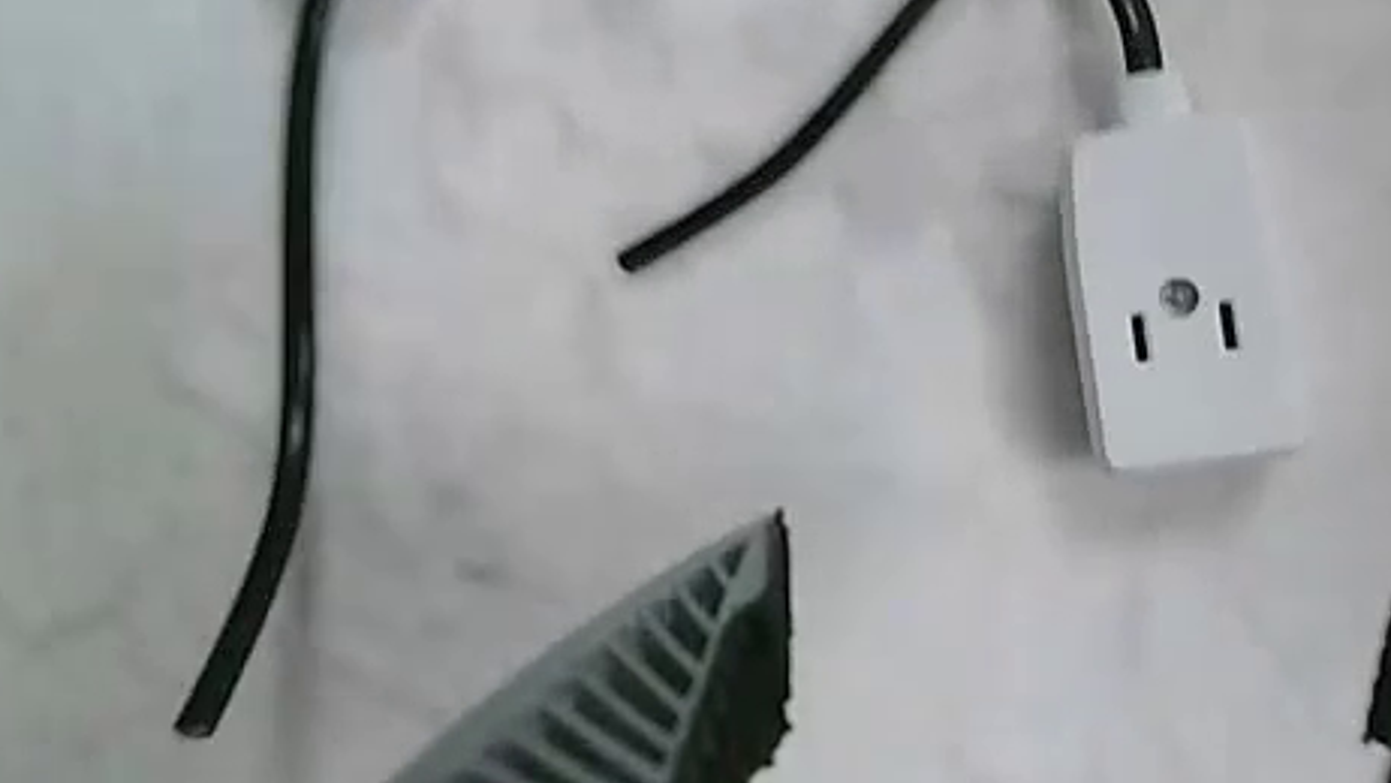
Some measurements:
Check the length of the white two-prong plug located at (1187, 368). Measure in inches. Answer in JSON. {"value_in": 2.1}
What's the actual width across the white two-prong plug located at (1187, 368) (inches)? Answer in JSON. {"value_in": 1.0}
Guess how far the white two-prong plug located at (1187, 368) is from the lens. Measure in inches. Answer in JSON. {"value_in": 7.3}
